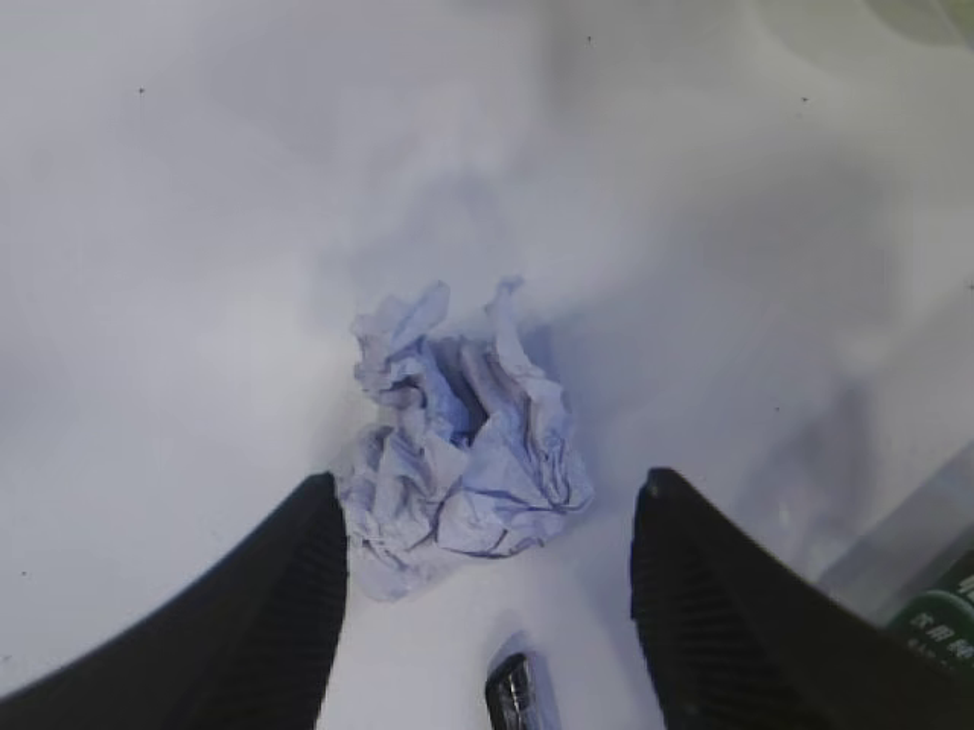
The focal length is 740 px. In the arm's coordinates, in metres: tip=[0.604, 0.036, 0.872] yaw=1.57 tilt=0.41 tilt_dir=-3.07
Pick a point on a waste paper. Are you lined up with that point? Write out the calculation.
Waste paper: at (458, 441)
Going straight down, the gripper lands at: (484, 449)
Offset right in the picture ≈ -0.006 m
Offset up in the picture ≈ 0.002 m
Picture right, in the arm's axes = (cos(yaw), sin(yaw)) = (cos(1.57), sin(1.57)) = (0.001, 1.000)
Picture up, in the arm's axes = (-sin(yaw), cos(yaw)) = (-1.000, 0.001)
Move = offset right · picture right + offset up · picture up = -0.006 · (0.001, 1.000) + 0.002 · (-1.000, 0.001) = (-0.002, -0.006) m
Goal = tip + move = (0.604, 0.036) + (-0.002, -0.006) = (0.602, 0.030) m
Distance to move = √((-0.002)² + (-0.006)²) = 0.006 m
Lined up (within 0.02 m)? 0.006 < 0.02, so yes
